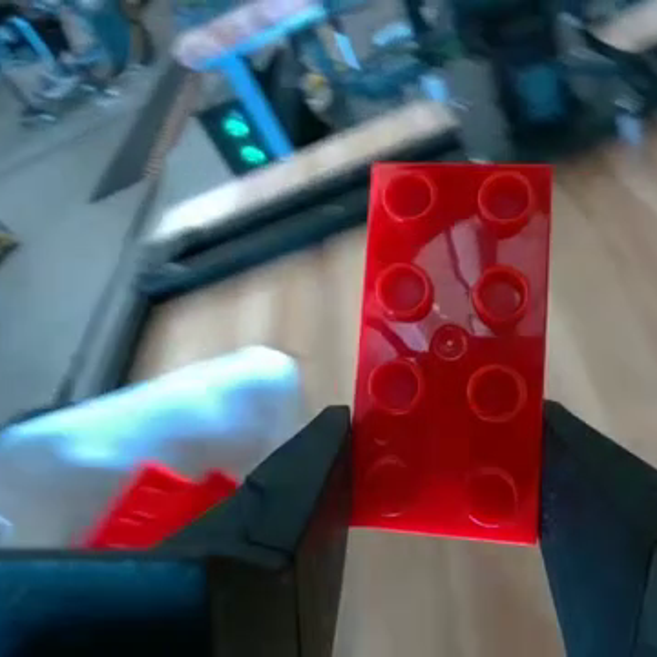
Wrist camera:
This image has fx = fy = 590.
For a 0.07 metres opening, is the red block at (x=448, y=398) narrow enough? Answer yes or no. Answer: yes
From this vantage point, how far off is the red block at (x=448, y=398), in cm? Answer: 9.4 centimetres
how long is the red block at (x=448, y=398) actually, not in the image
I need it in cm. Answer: 6.0 centimetres
